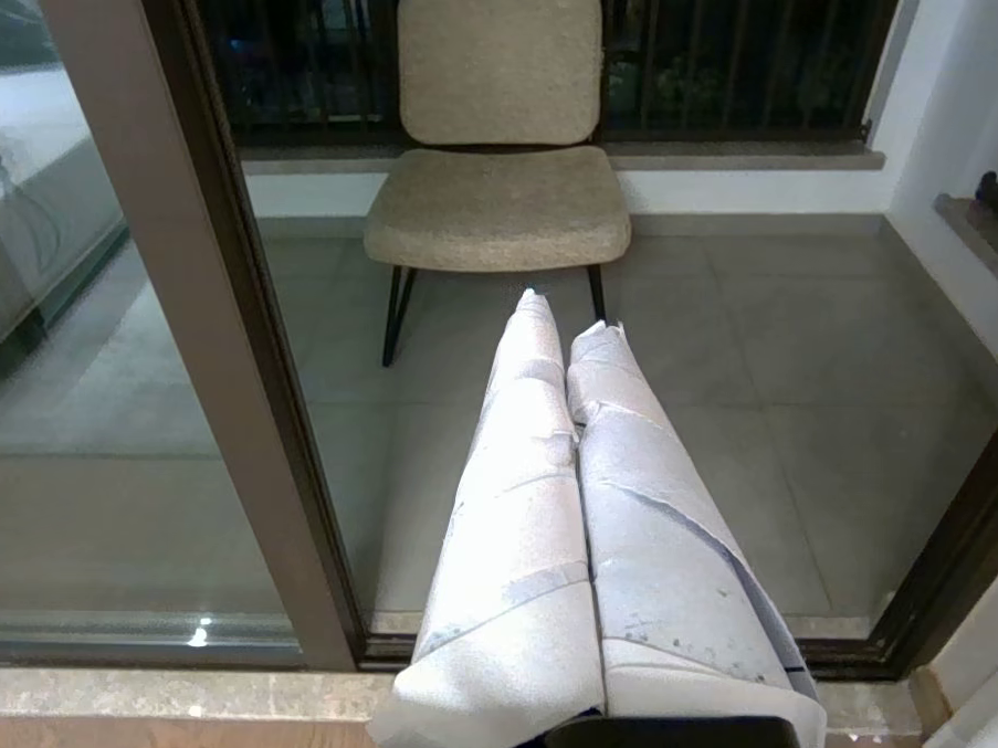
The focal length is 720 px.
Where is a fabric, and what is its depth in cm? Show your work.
Position in the image: (497, 59)
Opposite edges: (399, 72), (600, 72)
Size in the image = 600 − 399 = 201 px
Actual size ≈ 51.5 cm
Depth = focal length × actual size ÷ size in the image = 720 × 51.5 ÷ 201 = 184.5 cm
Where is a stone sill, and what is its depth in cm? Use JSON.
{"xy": [744, 156], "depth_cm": 207.2}
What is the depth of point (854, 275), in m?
2.027
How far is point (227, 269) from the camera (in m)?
0.653
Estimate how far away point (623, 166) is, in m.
2.133
